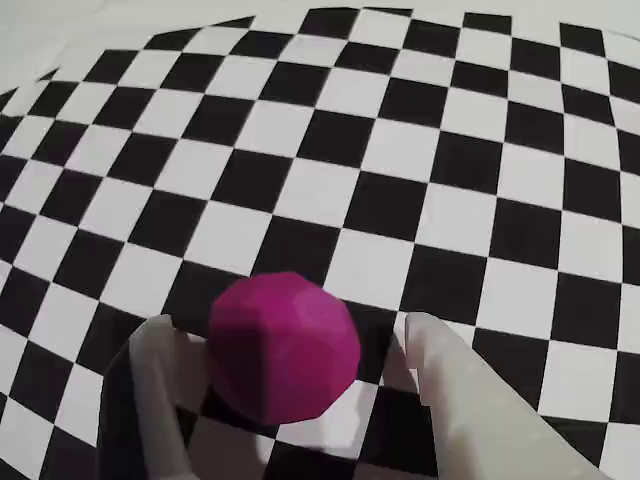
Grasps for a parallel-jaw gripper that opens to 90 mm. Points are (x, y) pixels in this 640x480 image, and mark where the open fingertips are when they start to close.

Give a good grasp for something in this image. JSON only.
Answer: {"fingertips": [[184, 418], [398, 317]]}

